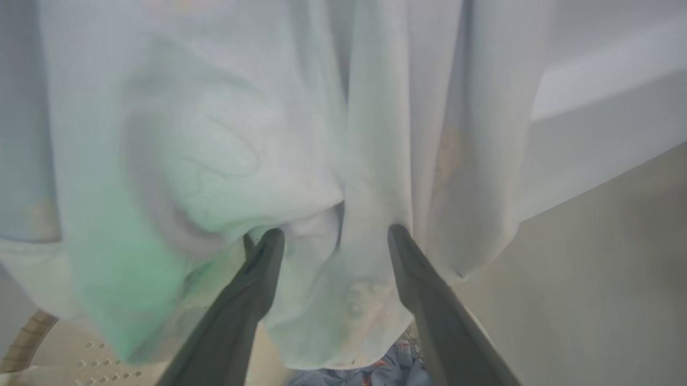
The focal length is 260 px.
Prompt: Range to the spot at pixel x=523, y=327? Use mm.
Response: 352 millimeters

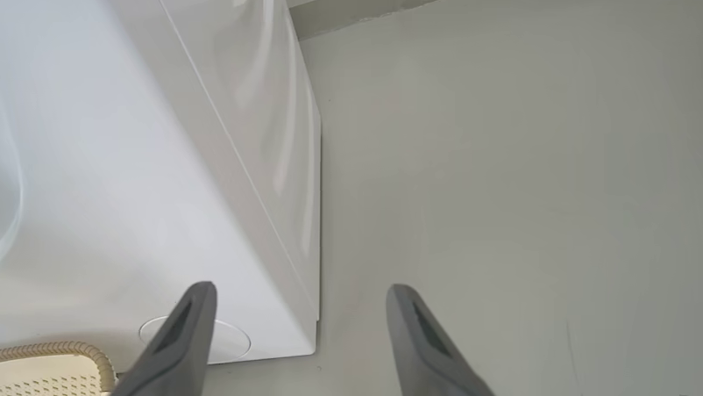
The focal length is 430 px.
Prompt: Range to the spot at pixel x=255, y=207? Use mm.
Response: 281 millimeters

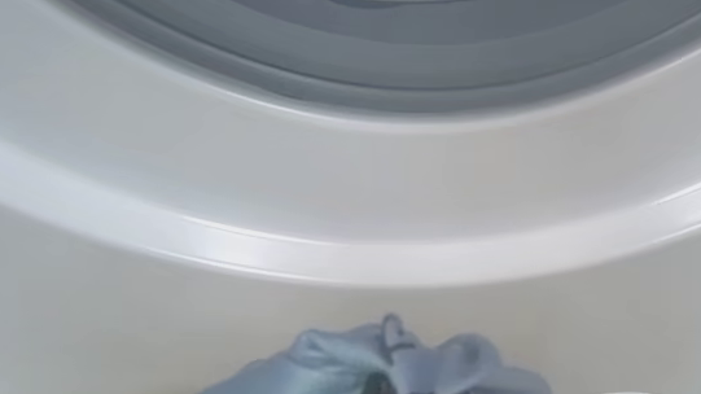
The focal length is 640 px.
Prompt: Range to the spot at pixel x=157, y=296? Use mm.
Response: 276 millimeters

